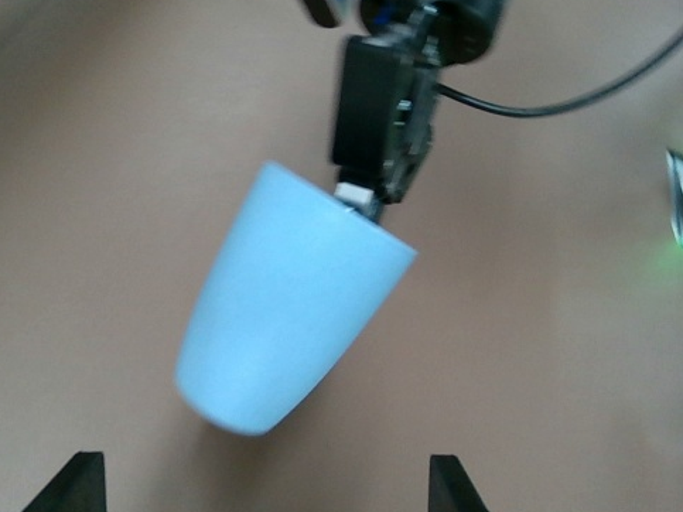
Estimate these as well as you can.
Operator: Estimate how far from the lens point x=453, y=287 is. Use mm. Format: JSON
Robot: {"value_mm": 624}
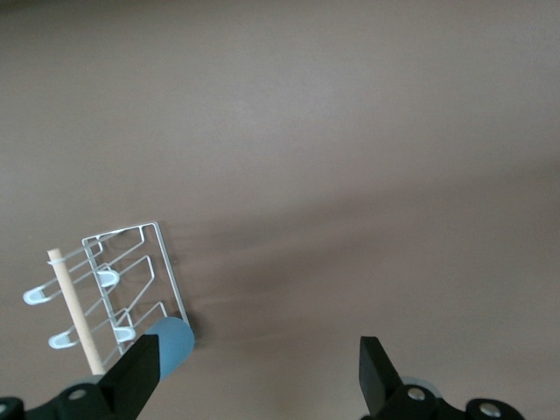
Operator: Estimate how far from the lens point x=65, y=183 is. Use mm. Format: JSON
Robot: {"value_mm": 567}
